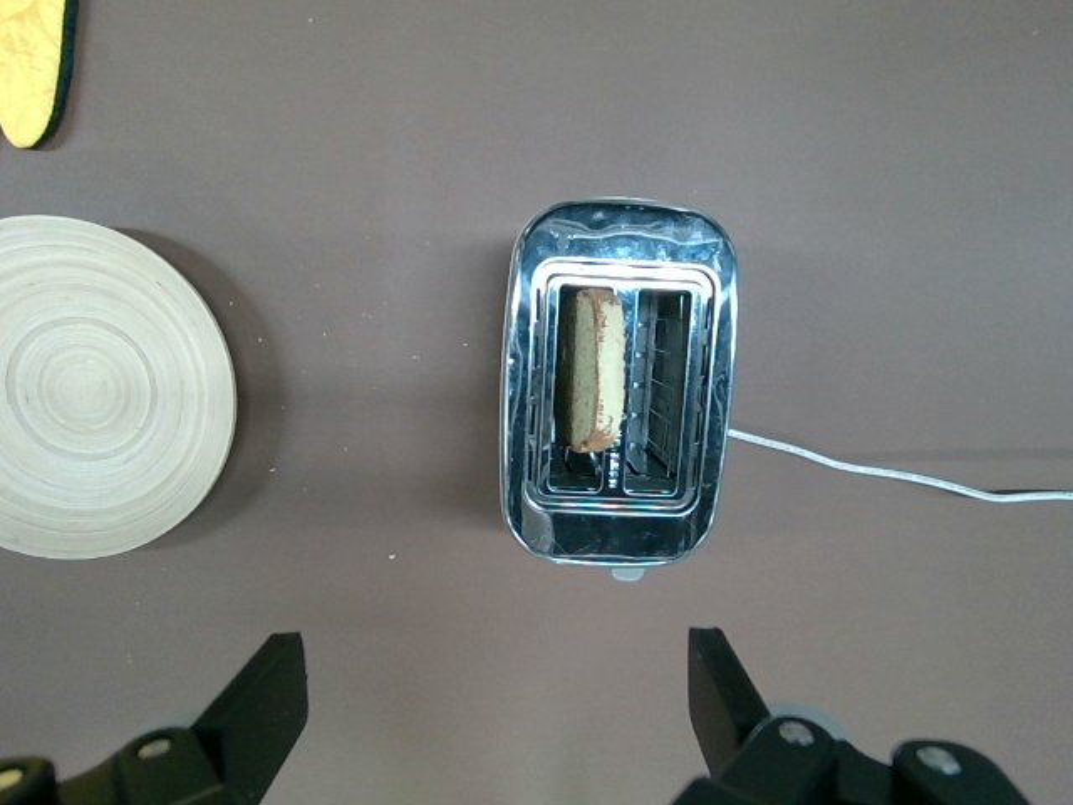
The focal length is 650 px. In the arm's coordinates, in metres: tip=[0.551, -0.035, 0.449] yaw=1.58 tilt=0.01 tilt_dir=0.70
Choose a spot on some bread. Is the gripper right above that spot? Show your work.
Bread: pixel (590, 376)
Spot straight below the gripper: (516, 443)
Error right in the picture ~ 0.046 m
Error up in the picture ~ 0.047 m
Picture right, in the arm's axes = (cos(yaw), sin(yaw)) = (cos(1.58), sin(1.58)) = (-0.009, 1.000)
Picture up, in the arm's axes = (-sin(yaw), cos(yaw)) = (-1.000, -0.009)
Move = error right * picture right + error up * picture up = 0.046 * (-0.009, 1.000) + 0.047 * (-1.000, -0.009) = (-0.047, 0.046) m
New position = tip + move = (0.551, -0.035) + (-0.047, 0.046) = (0.504, 0.011) m
Length of the move = sqrt((-0.047)**2 + 0.046**2) = 0.066 m
Lined up (within 0.02 m)? 0.066 >= 0.02, so no
